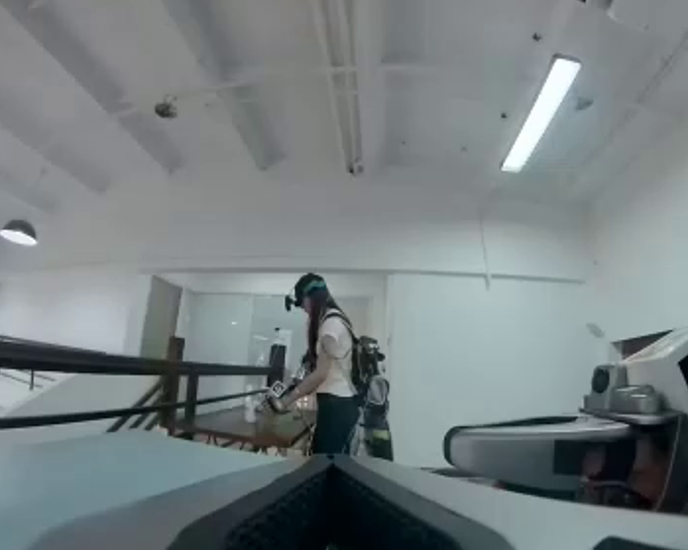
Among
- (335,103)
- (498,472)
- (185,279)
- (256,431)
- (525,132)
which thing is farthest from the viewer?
(185,279)

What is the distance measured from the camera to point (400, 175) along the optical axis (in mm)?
3514

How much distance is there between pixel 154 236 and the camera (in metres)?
3.602

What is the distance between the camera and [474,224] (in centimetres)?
325.7

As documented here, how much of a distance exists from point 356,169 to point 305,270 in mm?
1324

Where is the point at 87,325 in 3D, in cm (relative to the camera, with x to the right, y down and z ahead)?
(-378.9, 66.0, 347.2)

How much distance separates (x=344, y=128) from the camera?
2905mm

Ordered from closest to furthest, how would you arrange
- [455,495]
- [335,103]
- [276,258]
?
[455,495] < [335,103] < [276,258]

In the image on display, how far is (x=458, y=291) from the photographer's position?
3.108 metres

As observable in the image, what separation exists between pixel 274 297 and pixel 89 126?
3584 mm

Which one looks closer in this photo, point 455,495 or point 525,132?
point 455,495

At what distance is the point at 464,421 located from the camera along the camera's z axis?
2718 millimetres

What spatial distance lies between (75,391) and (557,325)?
4.827 meters

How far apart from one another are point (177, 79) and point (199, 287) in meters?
3.176

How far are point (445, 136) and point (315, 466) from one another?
3.544 metres

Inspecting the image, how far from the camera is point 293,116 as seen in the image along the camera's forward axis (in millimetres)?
3035

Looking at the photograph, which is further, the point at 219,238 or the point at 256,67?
the point at 219,238

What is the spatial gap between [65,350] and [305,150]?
11.048 ft

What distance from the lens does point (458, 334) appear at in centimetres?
298.3

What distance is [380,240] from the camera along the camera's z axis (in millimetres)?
3282

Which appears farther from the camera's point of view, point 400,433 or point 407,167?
point 407,167

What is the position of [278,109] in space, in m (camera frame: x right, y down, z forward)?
(-0.675, -1.781, 2.938)

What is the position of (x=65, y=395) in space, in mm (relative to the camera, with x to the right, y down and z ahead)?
(-2311, 954, 1750)
